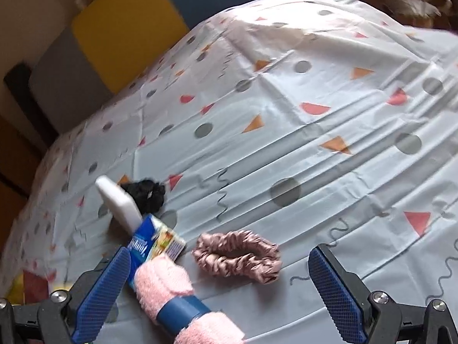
Suppose someone rolled the pink satin scrunchie seen at (x=260, y=263) directly at the black scrunchie seen at (x=148, y=193). Would it head toward the right or left of the photo? left
Within the frame, could more equal-width items be lined up side by side to the left of the black scrunchie seen at (x=148, y=193) than to its right? no
Starting a slow upward pan at the bottom of the picture, which would a viewer see before the other: the pink satin scrunchie seen at (x=260, y=263) or the black scrunchie seen at (x=148, y=193)? the pink satin scrunchie
